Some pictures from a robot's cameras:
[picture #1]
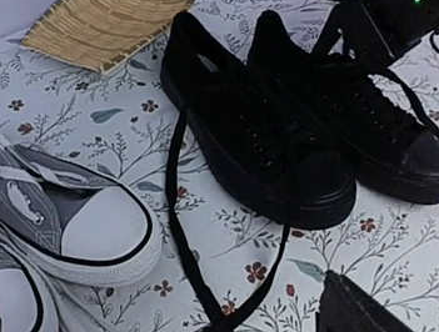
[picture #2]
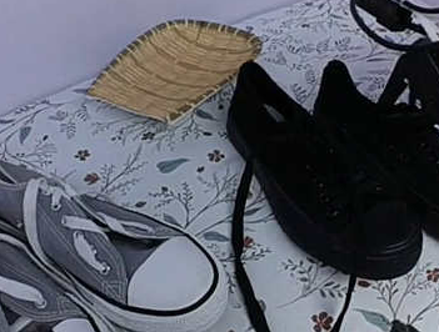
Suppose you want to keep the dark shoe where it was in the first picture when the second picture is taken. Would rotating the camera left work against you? Yes
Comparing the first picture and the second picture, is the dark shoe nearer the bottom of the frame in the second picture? Yes
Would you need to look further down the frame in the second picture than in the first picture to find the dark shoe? Yes
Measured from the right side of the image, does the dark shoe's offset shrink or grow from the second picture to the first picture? Grow
